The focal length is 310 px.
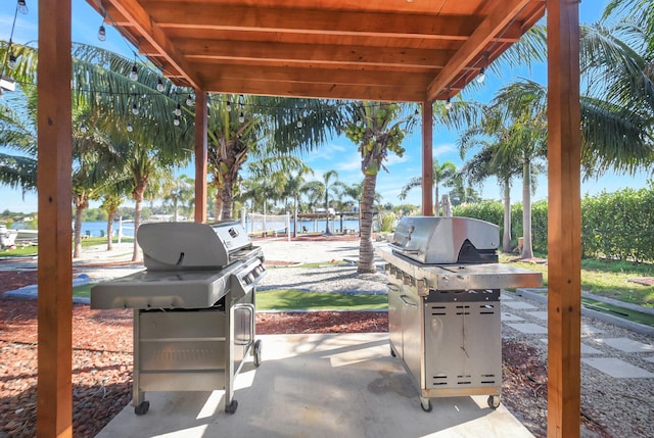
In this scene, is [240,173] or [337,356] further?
[240,173]

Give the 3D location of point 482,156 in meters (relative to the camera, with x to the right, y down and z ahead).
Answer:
(7.35, -2.94, 14.77)

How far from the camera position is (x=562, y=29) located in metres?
1.77

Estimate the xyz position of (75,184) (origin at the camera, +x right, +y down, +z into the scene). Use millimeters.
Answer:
(-9874, -1362, 12281)

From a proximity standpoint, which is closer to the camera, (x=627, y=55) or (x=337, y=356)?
(x=337, y=356)

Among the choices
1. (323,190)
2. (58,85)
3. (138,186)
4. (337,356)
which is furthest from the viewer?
(323,190)

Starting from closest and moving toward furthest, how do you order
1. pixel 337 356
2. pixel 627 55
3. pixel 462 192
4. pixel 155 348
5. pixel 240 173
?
pixel 155 348, pixel 337 356, pixel 627 55, pixel 240 173, pixel 462 192

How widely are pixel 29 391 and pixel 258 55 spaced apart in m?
3.62

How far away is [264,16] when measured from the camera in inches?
104

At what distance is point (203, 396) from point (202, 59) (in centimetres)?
327

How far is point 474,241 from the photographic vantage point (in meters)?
2.48

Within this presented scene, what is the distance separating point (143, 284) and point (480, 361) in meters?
2.38

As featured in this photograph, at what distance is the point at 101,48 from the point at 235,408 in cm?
700

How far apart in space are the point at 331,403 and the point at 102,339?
3.13m

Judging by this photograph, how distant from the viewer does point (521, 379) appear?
9.63ft

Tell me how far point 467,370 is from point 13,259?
694 inches

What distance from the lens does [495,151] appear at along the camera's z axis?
13.1 meters

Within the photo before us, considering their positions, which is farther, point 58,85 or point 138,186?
point 138,186

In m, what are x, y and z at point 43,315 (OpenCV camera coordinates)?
(-1.46, 0.50, 1.61)

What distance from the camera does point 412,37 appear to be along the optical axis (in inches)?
112

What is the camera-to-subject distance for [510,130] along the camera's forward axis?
924 centimetres

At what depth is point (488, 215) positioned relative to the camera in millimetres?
16984

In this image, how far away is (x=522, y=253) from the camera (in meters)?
11.4
